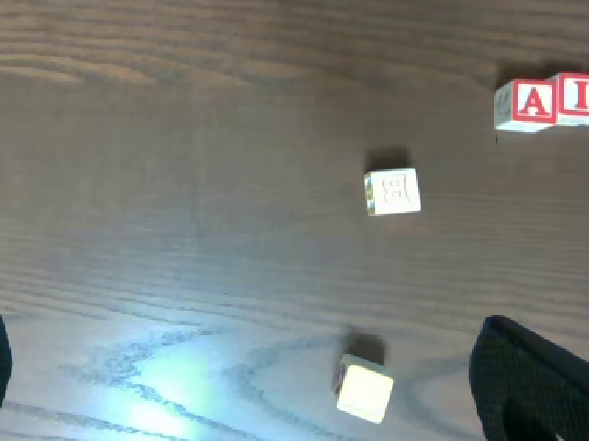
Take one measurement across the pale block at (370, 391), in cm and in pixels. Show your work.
Real size ≈ 3.4 cm
Edges: (337, 380), (389, 397)
Size in the image = √((389 − 337)² + (397 − 380)²) = 55 px
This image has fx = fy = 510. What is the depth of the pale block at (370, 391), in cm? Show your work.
Distance = focal length × real size / size in the image = 510 × 3.4 / 55 = 31.5 cm
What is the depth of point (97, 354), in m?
0.372
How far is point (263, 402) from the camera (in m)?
0.359
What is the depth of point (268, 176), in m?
0.379
